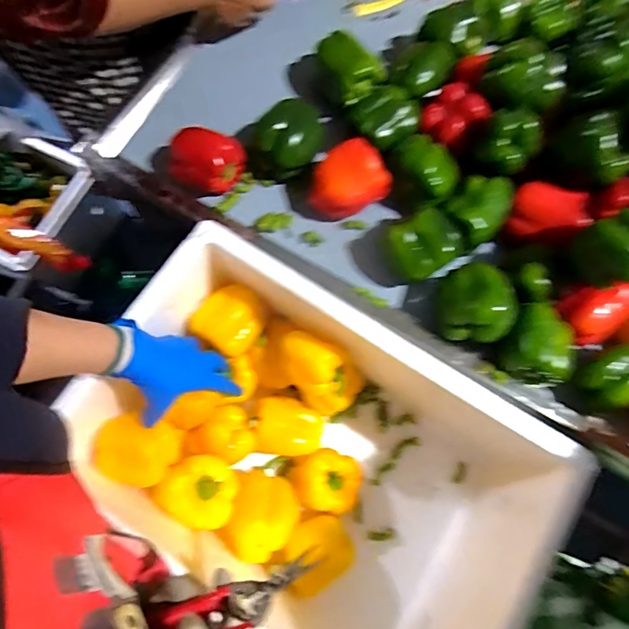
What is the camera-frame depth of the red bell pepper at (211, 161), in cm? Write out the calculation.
Opposite edges: (167, 161), (246, 161)
Actual size across the line of sight ~ 10.9 cm
Apparent size = 246 - 167 = 79 px
Focal length ~ 450 px
Distance from the camera = focal length * actual size / apparent size = 450 * 10.9 / 79 = 62.1 cm
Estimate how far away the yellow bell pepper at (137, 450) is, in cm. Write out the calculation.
Opposite edges: (93, 437), (178, 460)
Actual size across the line of sight ~ 11.6 cm
Apparent size = sqrt((178 - 93)**2 + (460 - 437)**2) = 88 px
Distance from the camera = focal length * actual size / apparent size = 450 * 11.6 / 88 = 59.3 cm
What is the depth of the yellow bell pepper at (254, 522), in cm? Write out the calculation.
Opposite edges: (278, 476), (244, 561)
Actual size across the line of sight ~ 12.6 cm
Apparent size = sqrt((278 - 244)**2 + (561 - 476)**2) = 92 px
Distance from the camera = focal length * actual size / apparent size = 450 * 12.6 / 92 = 61.6 cm
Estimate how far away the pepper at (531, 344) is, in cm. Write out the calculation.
Opposite edges: (536, 302), (536, 385)
Actual size across the line of sight ~ 9.9 cm
Apparent size = 385 - 302 = 83 px
Distance from the camera = focal length * actual size / apparent size = 450 * 9.9 / 83 = 53.7 cm
